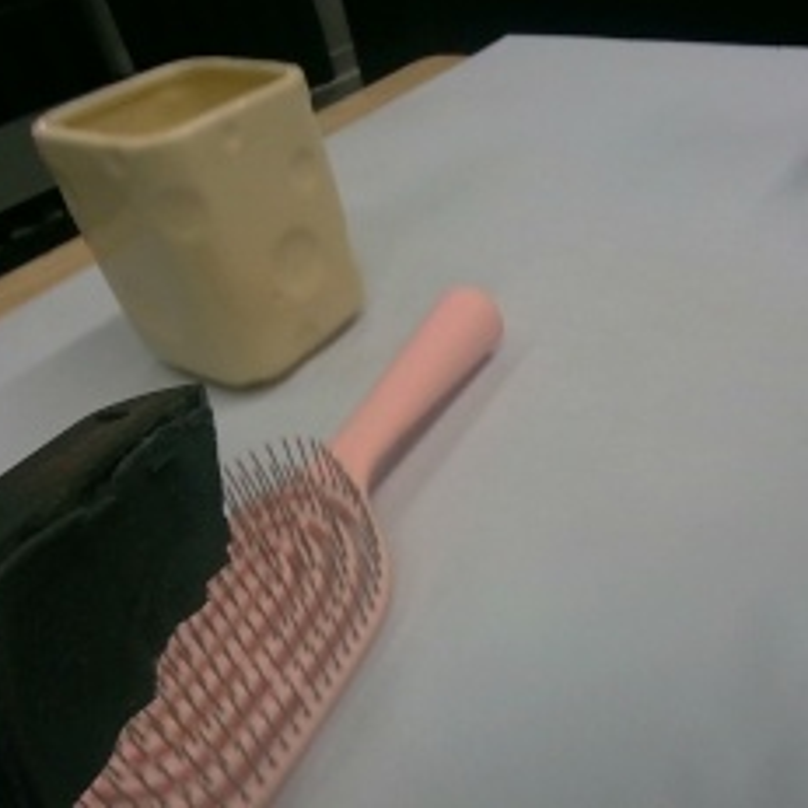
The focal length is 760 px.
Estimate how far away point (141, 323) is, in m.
0.325
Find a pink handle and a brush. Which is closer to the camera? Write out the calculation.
Pink handle: pixel (456, 337), depth ≈ 29.5 cm
Brush: pixel (260, 659), depth ≈ 21.3 cm
Comparison: 21.3 < 29.5
Answer: brush
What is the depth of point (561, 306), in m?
0.347
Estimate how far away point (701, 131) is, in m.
0.478
